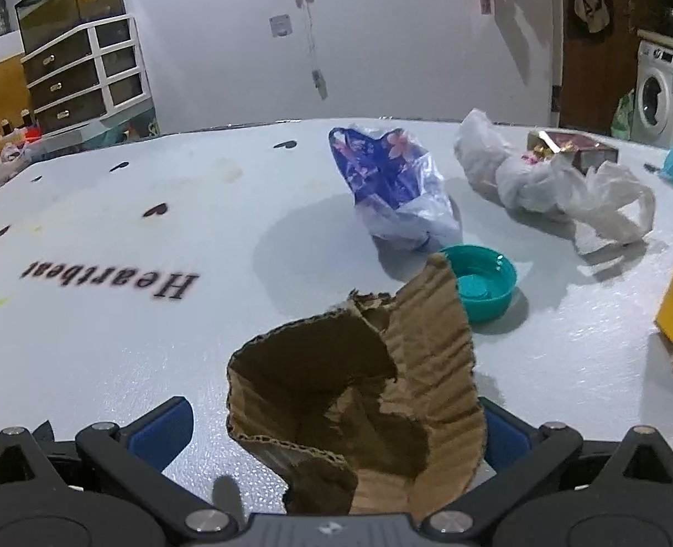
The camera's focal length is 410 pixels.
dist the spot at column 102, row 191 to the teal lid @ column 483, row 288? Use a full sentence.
The segment joining the spot at column 102, row 191 and the teal lid @ column 483, row 288 has a length of 46 centimeters.
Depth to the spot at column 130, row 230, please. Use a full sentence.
The spot at column 130, row 230 has a depth from the camera of 35 centimeters.
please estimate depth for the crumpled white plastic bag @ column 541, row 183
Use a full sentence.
The crumpled white plastic bag @ column 541, row 183 lies at roughly 25 centimeters from the camera.
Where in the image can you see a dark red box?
column 574, row 147
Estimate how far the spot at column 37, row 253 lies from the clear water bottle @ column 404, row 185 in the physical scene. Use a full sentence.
I don't see any clear water bottle in this image.
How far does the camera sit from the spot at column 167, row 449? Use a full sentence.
Looking through the camera, the spot at column 167, row 449 is about 11 centimeters away.
